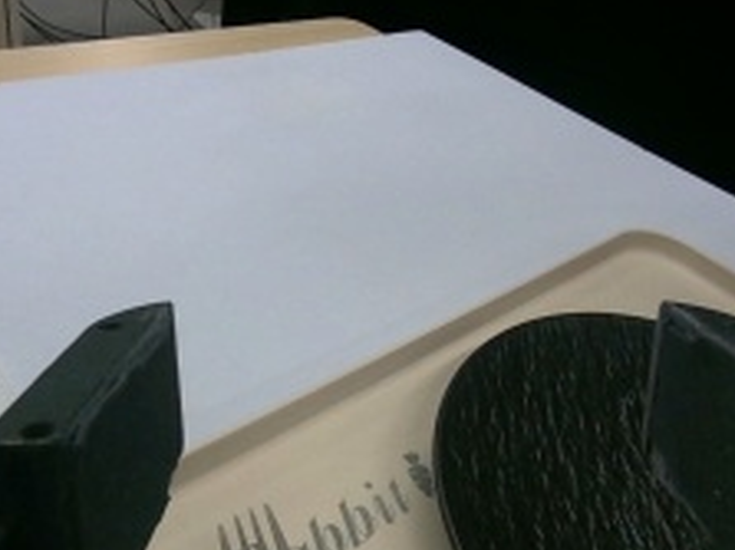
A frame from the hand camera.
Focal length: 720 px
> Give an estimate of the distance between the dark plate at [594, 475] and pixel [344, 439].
Around 0.097 m
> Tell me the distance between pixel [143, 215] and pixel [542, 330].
Around 0.206 m
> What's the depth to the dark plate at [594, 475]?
Around 0.273 m
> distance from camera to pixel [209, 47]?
Around 0.584 m
